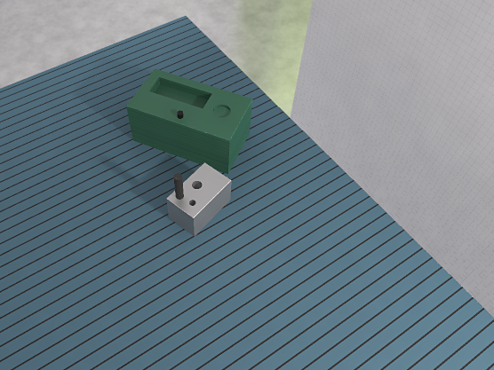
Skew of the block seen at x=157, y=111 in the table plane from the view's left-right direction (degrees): 21
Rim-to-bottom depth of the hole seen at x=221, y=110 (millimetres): 4
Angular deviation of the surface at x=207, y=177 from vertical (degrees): 90
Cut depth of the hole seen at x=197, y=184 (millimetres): 13
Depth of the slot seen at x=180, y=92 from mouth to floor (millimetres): 13
